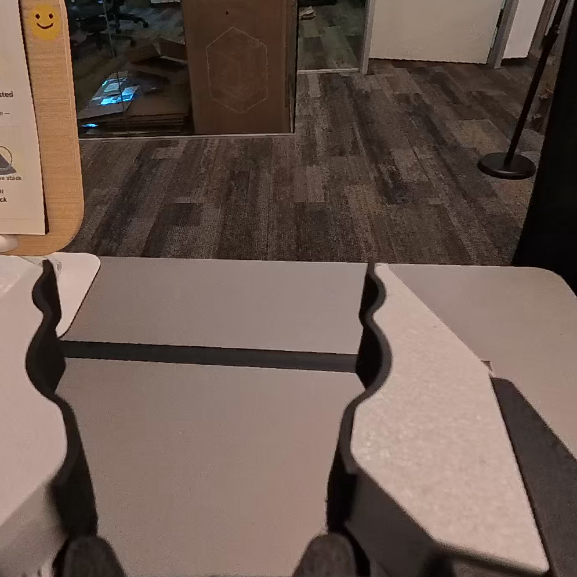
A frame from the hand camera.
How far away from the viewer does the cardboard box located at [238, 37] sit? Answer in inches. Roughly 96.3in.
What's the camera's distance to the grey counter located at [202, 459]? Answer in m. Roughly 0.378m from the viewpoint.
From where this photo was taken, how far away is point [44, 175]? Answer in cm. I'd estimate 36.4cm.
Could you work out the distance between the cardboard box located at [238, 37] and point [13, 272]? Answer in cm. approx 230.1cm
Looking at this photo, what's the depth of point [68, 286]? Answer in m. Maybe 0.535m.
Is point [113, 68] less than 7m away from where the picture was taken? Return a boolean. True
